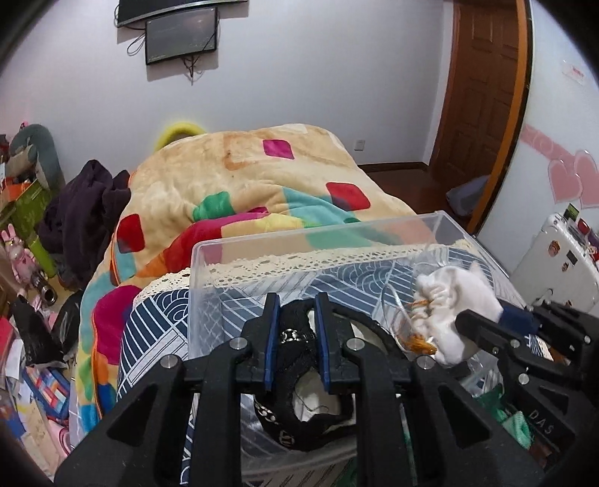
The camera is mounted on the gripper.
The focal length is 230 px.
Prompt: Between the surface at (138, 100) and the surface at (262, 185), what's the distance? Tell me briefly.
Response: Estimated: 113.3 cm.

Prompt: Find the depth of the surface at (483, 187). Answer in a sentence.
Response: Its depth is about 121.5 cm.

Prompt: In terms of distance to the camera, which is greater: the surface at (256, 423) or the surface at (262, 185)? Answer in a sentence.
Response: That's the surface at (262, 185).

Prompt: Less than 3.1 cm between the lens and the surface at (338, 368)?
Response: no

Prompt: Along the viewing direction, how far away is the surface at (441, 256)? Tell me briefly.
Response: Roughly 22.8 cm from the viewpoint.

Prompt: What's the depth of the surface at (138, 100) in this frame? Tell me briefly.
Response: Close to 85.6 cm.

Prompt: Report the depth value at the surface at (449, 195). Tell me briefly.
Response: Close to 148.1 cm.

